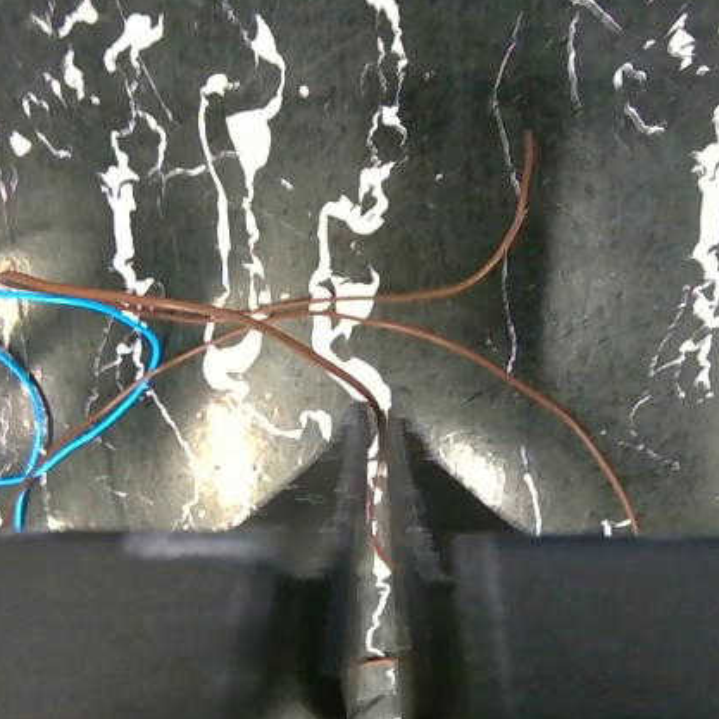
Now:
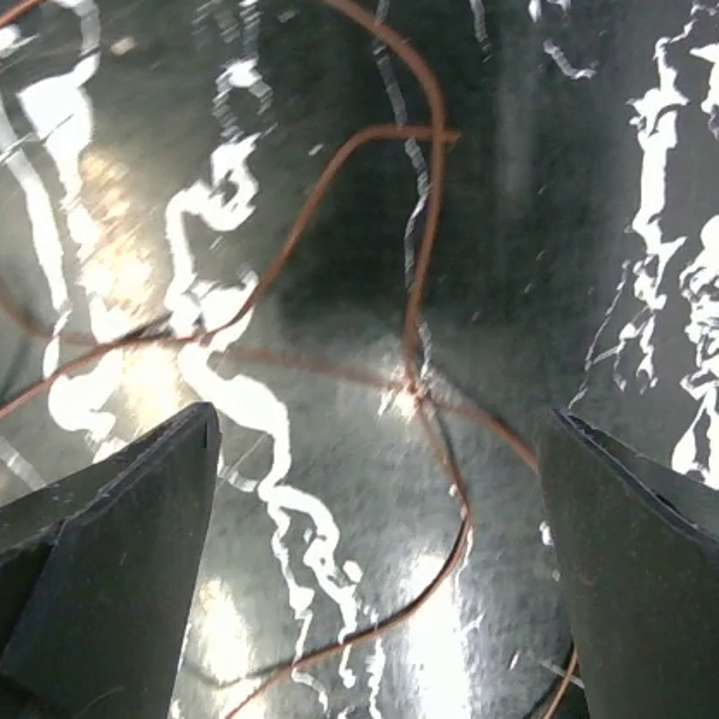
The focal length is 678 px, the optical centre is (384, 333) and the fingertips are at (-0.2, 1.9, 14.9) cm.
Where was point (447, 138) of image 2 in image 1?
[542, 174]
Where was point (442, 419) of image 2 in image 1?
[522, 411]
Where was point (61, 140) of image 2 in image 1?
[249, 157]
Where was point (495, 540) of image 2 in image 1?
[558, 531]
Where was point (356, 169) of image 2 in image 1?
[469, 194]
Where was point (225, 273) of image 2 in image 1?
[357, 269]
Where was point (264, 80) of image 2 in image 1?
[404, 122]
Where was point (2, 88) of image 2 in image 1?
[214, 117]
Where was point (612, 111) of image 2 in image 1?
[678, 160]
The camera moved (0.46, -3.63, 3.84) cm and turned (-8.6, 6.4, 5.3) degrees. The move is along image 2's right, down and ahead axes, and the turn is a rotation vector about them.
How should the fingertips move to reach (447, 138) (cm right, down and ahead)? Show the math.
Same point in image 1: (542, 174)
Lens distortion: small
Corrected for the turn = (542, 174) rotated by (8.6, -6.4, -5.3) degrees = (449, 55)
Parallax in y = 55 − 138 = -83 px
Pixels from centre = 55 − 333 = -278 px
Depth = (focal length × move down − pixels from centre × move ahead) ÷ parallax = (678 × (-3.63) − (-278) × 3.84) ÷ (-83) = (-2461.14 − (-1067.52)) ÷ (-83) = -1393.62 ÷ (-83) = 16.8 cm
Right of the camera = (x − centre x) × depth ÷ focal length = (447 − 384) × 16.8 ÷ 678 = 1.6 cm
Down from the camera = (y − centre y) × depth ÷ focal length = (138 − 333) × 16.8 ÷ 678 = -4.8 cm
From the fingertips = (right, down, depth) − fingertips = (1.6, -4.8, 16.8) − (-0.2, 1.9, 14.9) = (1.8, -6.7, 1.9) cm
Between the fingers? no
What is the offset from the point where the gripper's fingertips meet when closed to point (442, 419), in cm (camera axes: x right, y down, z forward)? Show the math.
Same point in image 1: (522, 411)
Lens distortion: small
Corrected for the turn = (522, 411) rotated by (8.6, -6.4, -5.3) degrees = (446, 299)
Parallax in y = 299 − 419 = -120 px
Pixels from centre = 299 − 333 = -34 px
Depth = (focal length × move down − pixels from centre × move ahead) ÷ parallax = (678 × (-3.63) − (-34) × 3.84) ÷ (-120) = (-2461.14 − (-130.56)) ÷ (-120) = -2330.58 ÷ (-120) = 19.4 cm
Right of the camera = (x − centre x) × depth ÷ focal length = (442 − 384) × 19.4 ÷ 678 = 1.7 cm
Down from the camera = (y − centre y) × depth ÷ focal length = (419 − 333) × 19.4 ÷ 678 = 2.5 cm
From the fingertips = (right, down, depth) − fingertips = (1.7, 2.5, 19.4) − (-0.2, 1.9, 14.9) = (1.9, 0.6, 4.5) cm
Between the fingers? no
